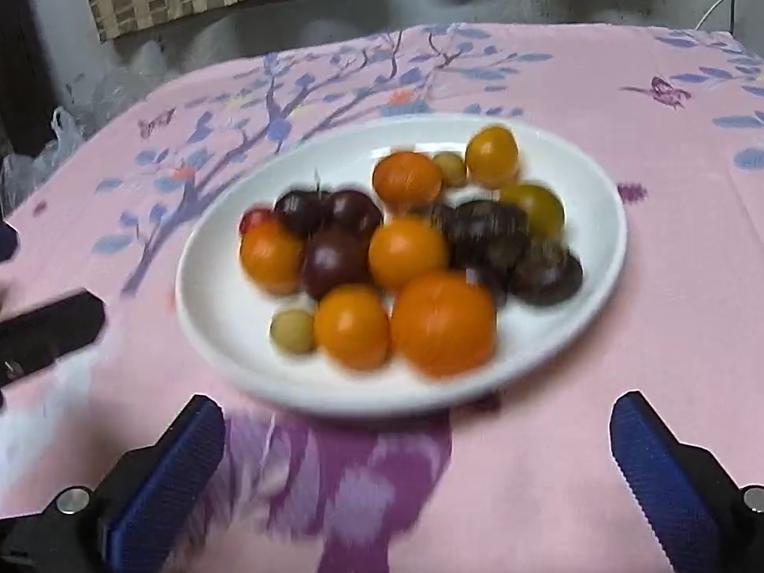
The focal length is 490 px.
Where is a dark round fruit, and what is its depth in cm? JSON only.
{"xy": [335, 261], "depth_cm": 23.6}
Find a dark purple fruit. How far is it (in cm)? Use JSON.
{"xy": [299, 207], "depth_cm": 26.3}
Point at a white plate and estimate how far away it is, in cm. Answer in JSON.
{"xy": [225, 314], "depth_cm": 25.3}
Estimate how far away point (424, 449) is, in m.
0.192
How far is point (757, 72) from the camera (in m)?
0.412
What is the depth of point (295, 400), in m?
0.180
